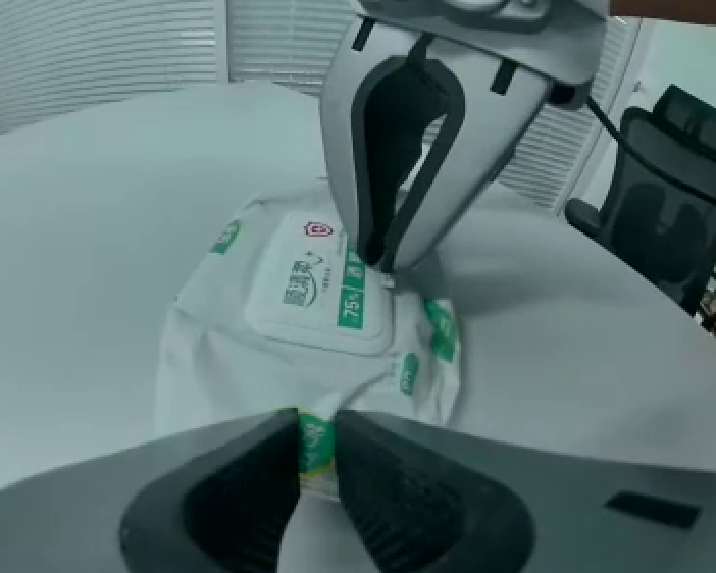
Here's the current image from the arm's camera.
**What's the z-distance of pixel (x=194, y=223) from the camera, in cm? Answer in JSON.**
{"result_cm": 22.3}

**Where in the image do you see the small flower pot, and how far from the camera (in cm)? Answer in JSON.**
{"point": null, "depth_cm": null}

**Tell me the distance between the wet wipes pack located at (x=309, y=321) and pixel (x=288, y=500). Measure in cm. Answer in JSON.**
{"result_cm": 7.2}

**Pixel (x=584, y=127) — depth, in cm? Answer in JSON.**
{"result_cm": 72.0}

